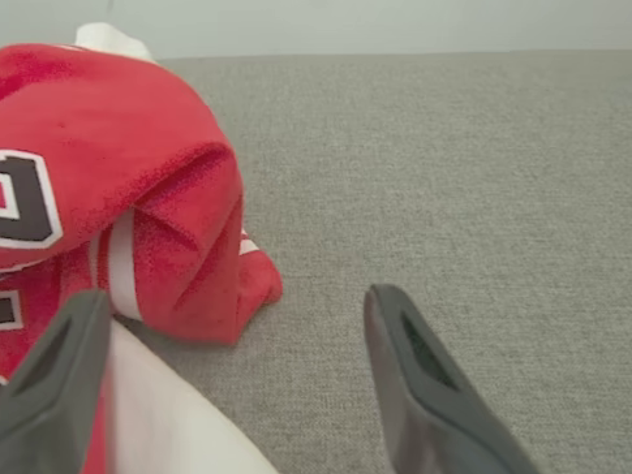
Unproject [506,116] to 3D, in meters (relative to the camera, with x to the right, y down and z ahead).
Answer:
(0.098, -0.062, 0.346)

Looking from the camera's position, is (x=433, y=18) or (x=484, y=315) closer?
(x=484, y=315)

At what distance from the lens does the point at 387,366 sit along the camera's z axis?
0.322 ft

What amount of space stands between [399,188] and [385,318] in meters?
0.18

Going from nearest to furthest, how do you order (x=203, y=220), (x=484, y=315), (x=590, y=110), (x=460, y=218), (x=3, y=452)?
(x=3, y=452) → (x=203, y=220) → (x=484, y=315) → (x=460, y=218) → (x=590, y=110)

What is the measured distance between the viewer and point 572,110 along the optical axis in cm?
35.5

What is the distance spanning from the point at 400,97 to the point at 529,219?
0.13 meters

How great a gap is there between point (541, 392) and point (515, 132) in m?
0.17

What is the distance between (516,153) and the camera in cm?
30.9

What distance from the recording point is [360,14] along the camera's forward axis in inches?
22.73

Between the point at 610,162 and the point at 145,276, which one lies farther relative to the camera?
the point at 610,162

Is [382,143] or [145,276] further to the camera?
[382,143]

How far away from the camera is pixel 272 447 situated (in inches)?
6.95

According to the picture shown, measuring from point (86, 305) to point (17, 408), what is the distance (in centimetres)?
2.5

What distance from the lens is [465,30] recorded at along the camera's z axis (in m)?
0.59

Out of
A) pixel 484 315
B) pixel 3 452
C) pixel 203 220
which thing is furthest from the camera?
pixel 484 315

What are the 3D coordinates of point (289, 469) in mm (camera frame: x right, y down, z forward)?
(-7, 64, 171)

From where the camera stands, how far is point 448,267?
0.24 m

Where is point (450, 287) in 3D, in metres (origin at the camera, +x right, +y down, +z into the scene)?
(0.047, 0.018, 0.229)

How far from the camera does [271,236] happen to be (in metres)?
0.25

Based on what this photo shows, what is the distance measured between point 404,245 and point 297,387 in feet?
0.26

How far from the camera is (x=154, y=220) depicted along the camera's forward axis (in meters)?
0.16

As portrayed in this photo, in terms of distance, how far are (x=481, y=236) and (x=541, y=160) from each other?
73 millimetres
